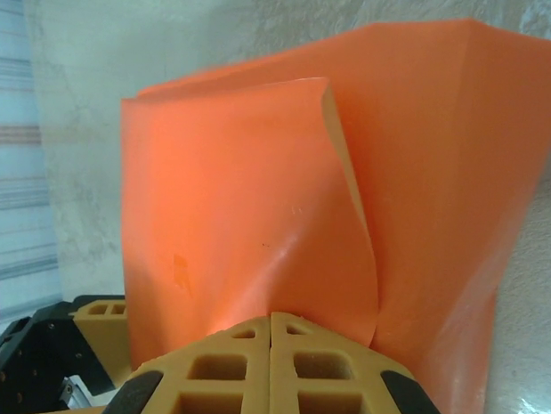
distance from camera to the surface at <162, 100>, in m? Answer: 0.134 m
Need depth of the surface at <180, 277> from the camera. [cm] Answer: 13.9 cm
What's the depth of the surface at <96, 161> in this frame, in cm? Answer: 38.3 cm
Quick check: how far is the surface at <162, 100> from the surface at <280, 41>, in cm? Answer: 7.3 cm
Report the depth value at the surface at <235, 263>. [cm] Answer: 10.4 cm
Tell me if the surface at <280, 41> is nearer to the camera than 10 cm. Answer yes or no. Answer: no
